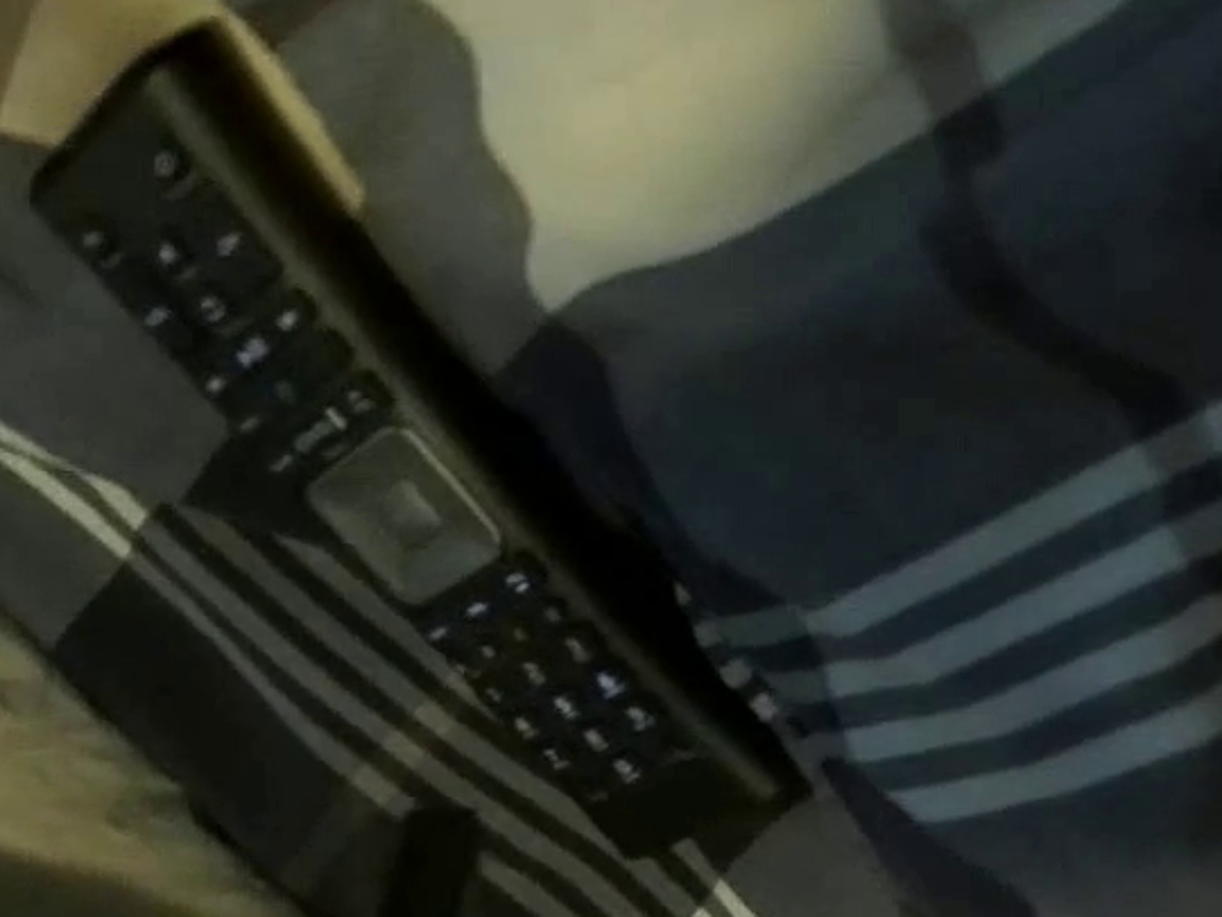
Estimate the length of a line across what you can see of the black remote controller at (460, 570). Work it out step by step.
Real size ≈ 18.8 cm
Endpoints: (89, 116), (679, 838)
Apparent size = √((679 - 89)² + (838 - 116)²) = 932 px
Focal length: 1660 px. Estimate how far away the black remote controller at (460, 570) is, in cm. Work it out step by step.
Depth = focal length · real size / apparent size = 1660 · 18.8 / 932 = 33.5 cm
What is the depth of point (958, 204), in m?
0.21
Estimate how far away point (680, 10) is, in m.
0.22
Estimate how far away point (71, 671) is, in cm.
39.1
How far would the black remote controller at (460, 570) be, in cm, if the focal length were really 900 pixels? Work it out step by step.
Depth = focal length · real size / apparent size = 900 · 18.8 / 932 = 18.2 cm
